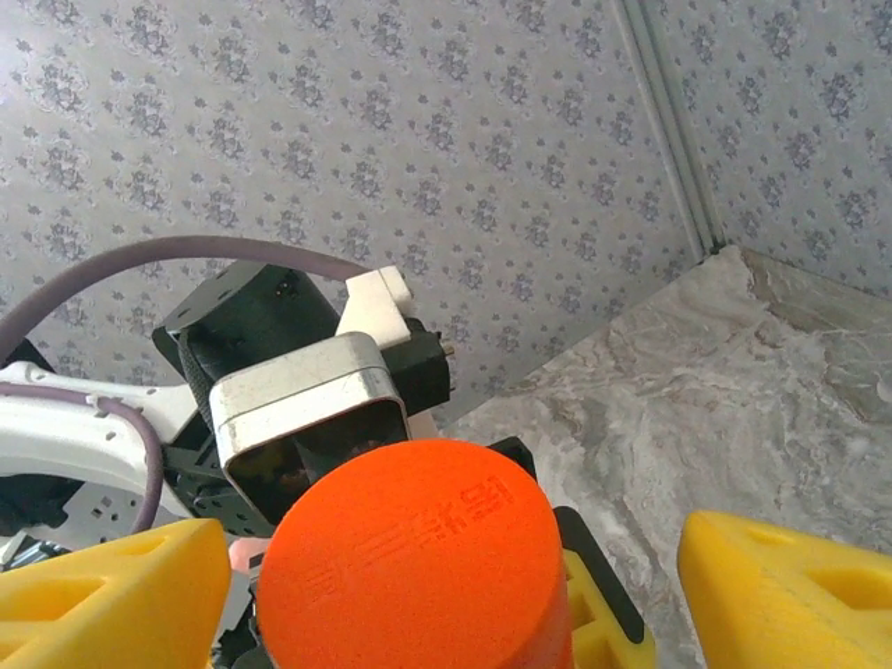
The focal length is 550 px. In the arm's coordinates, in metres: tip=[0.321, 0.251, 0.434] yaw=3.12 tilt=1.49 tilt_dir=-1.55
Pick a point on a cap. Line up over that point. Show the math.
Cap: at (411, 537)
Where the gripper would land: (454, 541)
Gap right in the image ≈ -0.003 m
Gap up in the image ≈ -0.005 m
Image right, in the arm's axes = (cos(yaw), sin(yaw)) = (cos(3.12), sin(3.12)) = (-1.000, 0.022)
Image up, in the arm's axes = (-sin(yaw), cos(yaw)) = (-0.022, -1.000)
Move = gap right · image right + gap up · image up = -0.003 · (-1.000, 0.022) + (-0.005) · (-0.022, -1.000) = (0.003, 0.005) m
New position = tip + move = (0.321, 0.251) + (0.003, 0.005) = (0.324, 0.256) m
Length of the move = √(0.003² + 0.005²) = 0.006 m
Lined up already (within 0.02 m)? 0.006 < 0.02, so yes
